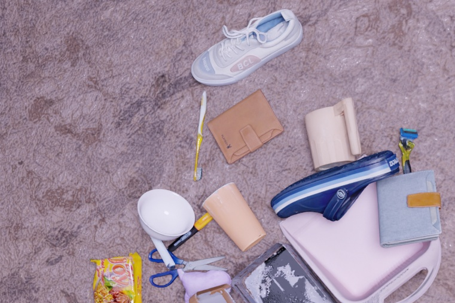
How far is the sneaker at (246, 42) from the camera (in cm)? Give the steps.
Edges: (192, 76), (294, 14)
Physical span across the line of sight: about 23.8 cm
Span in the image = sqrt((294 - 192)^2 + (76 - 14)^2) = 119 px
Focal length: about 550 px
Distance from the camera = focal length * physical span / span in the image = 550 * 23.8 / 119 = 110.0 cm
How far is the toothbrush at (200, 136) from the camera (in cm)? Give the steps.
Edges: (203, 91), (197, 180)
Physical span across the line of sight: about 18.6 cm
Span in the image = sqrt((203 - 197)^2 + (180 - 91)^2) = 89 px
Distance from the camera = focal length * physical span / span in the image = 550 * 18.6 / 89 = 114.9 cm
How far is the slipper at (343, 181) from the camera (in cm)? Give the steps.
Edges: (271, 207), (399, 165)
Physical span across the line of sight: about 24.3 cm
Span in the image = sqrt((399 - 271)^2 + (207 - 165)^2) = 135 px
Distance from the camera = focal length * physical span / span in the image = 550 * 24.3 / 135 = 99.0 cm
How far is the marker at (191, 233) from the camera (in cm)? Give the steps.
Edges: (167, 250), (210, 215)
Physical span across the line of sight: about 11.2 cm
Span in the image = sqrt((210 - 167)^2 + (250 - 215)^2) = 55 px
Distance from the camera = focal length * physical span / span in the image = 550 * 11.2 / 55 = 112.0 cm
